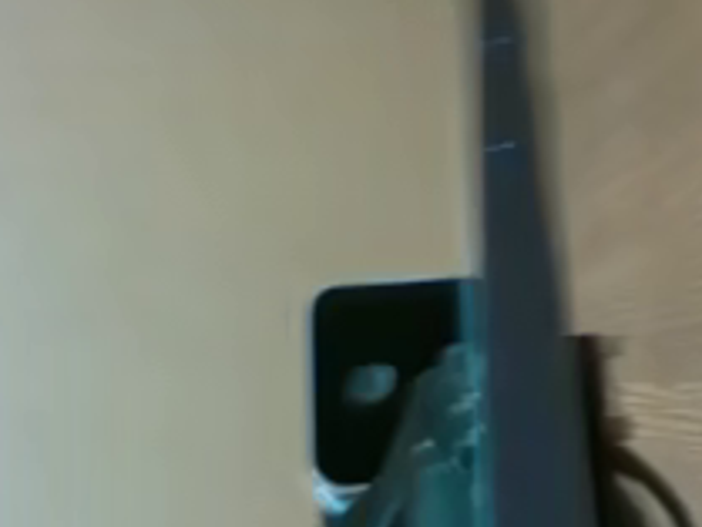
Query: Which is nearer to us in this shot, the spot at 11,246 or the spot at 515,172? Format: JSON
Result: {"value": "spot at 515,172"}
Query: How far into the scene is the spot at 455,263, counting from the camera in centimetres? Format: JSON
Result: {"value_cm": 91.1}
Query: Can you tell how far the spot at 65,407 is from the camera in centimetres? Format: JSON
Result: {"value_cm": 88.5}
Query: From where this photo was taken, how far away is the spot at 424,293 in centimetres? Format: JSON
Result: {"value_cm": 21.8}
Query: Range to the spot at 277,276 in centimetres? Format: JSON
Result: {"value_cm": 89.9}
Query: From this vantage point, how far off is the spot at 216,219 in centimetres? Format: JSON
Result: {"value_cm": 89.7}
